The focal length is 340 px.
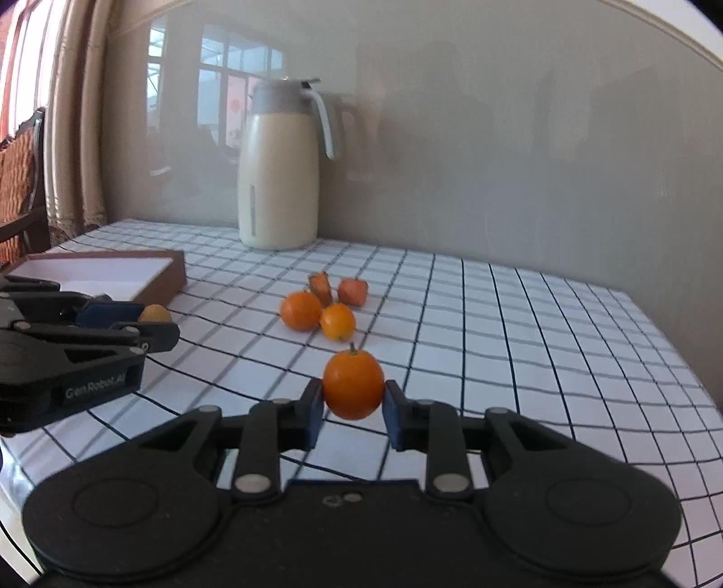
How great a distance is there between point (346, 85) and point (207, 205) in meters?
0.381

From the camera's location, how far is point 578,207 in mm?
461

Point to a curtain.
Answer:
[77, 118]

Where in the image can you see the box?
(174, 274)

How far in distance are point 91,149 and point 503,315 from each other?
993mm

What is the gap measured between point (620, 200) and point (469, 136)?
11.57 inches

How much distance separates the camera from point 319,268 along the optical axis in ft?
1.540

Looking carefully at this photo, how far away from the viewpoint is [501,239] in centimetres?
52.8

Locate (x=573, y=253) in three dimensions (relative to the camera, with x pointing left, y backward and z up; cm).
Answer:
(-38.4, -49.7, 9.7)

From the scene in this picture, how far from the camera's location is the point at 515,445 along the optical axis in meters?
0.068

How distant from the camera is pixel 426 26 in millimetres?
402

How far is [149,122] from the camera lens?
0.606 meters

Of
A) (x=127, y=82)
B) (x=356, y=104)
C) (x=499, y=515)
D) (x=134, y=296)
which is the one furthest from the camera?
(x=127, y=82)

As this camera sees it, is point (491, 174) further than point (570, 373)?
Yes

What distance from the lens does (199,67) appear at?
1.719ft

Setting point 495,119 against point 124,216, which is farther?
point 124,216

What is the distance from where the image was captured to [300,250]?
534 millimetres

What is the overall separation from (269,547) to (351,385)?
3.85 inches

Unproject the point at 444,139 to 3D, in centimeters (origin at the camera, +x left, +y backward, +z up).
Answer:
(-14.6, -48.6, 27.6)
